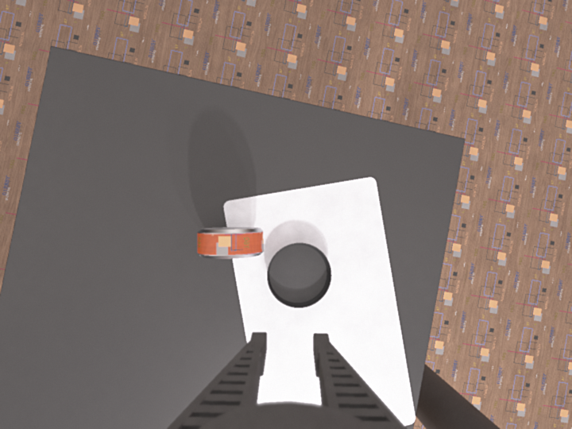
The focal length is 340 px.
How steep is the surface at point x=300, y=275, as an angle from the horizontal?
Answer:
0°.
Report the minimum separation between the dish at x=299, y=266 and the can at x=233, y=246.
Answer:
2.1cm.
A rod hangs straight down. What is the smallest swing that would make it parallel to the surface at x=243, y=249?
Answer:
66°.
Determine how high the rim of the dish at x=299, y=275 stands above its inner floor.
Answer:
1.4cm.
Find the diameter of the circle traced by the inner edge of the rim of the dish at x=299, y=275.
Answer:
9.0cm.
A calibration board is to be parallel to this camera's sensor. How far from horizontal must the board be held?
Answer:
6°.
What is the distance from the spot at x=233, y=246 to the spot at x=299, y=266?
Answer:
12.7cm.
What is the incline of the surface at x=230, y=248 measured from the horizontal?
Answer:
3°.
